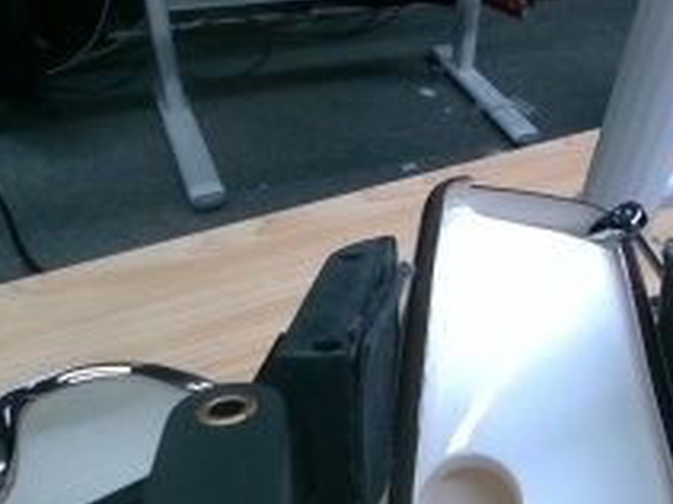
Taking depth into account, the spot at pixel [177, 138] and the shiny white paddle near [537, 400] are 158.9 centimeters apart.
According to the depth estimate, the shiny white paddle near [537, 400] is 7.9 centimeters from the camera.
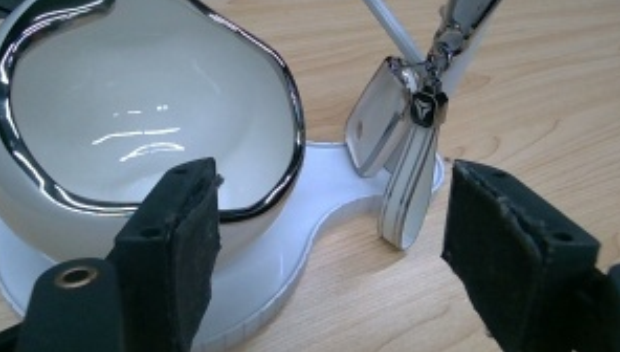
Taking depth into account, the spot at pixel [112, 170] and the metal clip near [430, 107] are 16.2 centimeters apart.
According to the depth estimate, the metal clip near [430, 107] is 22.1 centimeters from the camera.
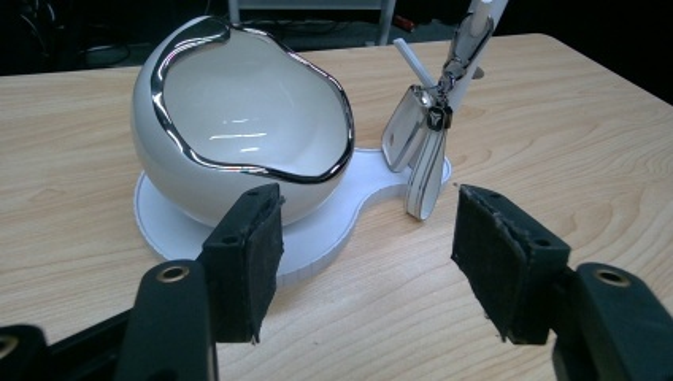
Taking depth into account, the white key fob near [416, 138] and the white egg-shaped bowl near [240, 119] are 13.5 centimeters apart.
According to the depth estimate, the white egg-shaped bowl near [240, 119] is 25.9 centimeters from the camera.
